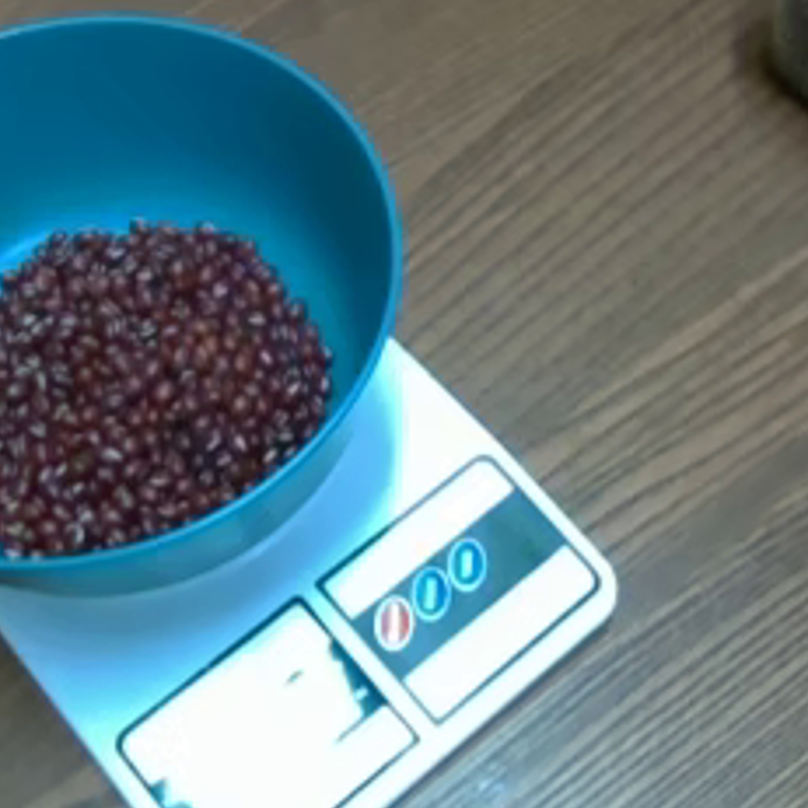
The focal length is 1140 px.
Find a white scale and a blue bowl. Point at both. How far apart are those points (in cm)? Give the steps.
White scale: at (264, 690), depth ≈ 32.7 cm
Blue bowl: at (110, 120), depth ≈ 34.1 cm
Gap in the image plane ≈ 17.7 cm
Depth gap = 34.1 - 32.7 = 1.4 cm
Total distance = sqrt(gap in the image plane^2 + depth gap^2) = sqrt(17.7^2 + 1.4^2) = 17.8 cm
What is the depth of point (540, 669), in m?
0.334
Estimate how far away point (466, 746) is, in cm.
33.9
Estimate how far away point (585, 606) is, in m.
0.340
